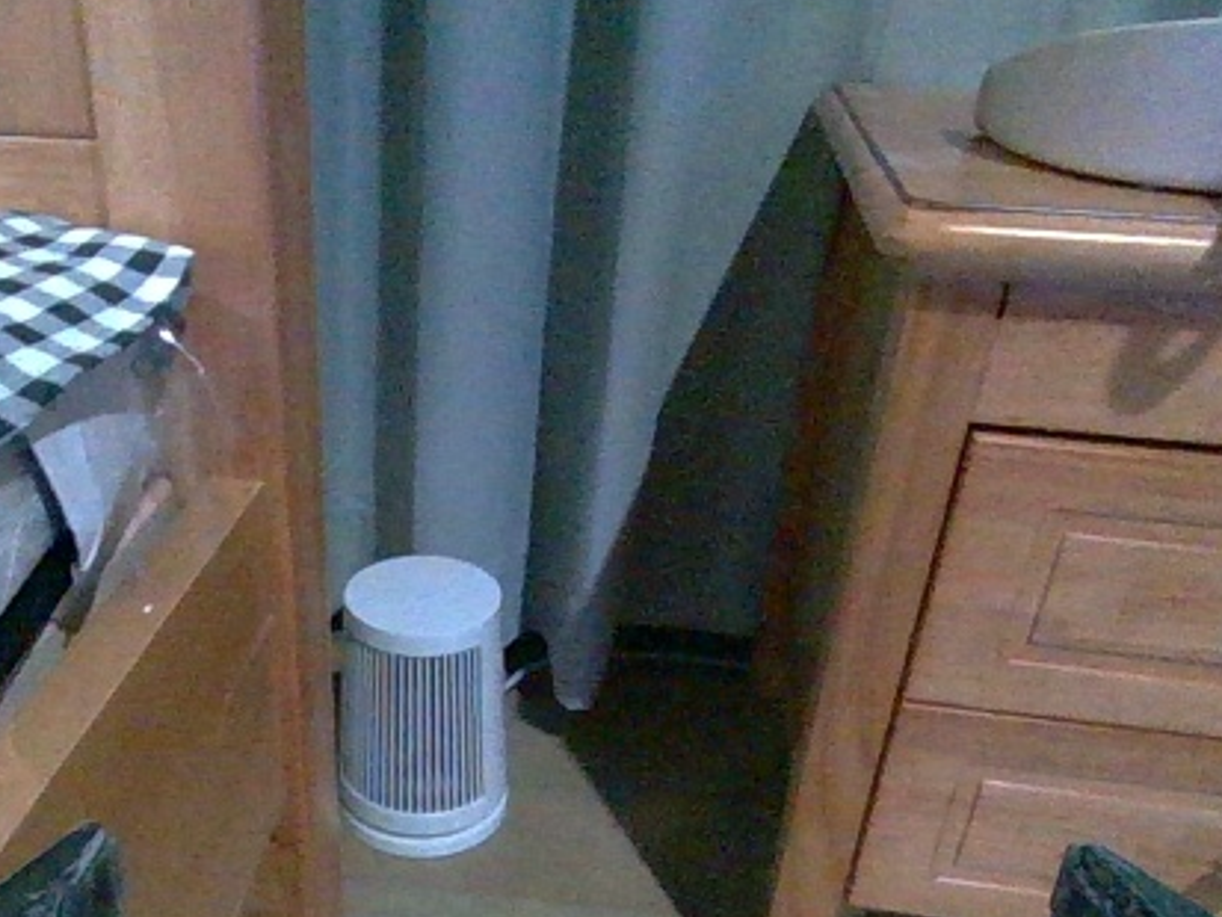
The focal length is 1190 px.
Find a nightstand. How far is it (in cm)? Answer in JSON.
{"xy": [1075, 587], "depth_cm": 53.7}
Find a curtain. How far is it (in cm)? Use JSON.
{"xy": [542, 202], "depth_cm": 80.0}
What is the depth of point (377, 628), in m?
0.825
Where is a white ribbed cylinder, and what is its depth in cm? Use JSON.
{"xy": [427, 708], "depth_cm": 84.4}
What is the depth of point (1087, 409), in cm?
49.3
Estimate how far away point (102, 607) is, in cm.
36.0
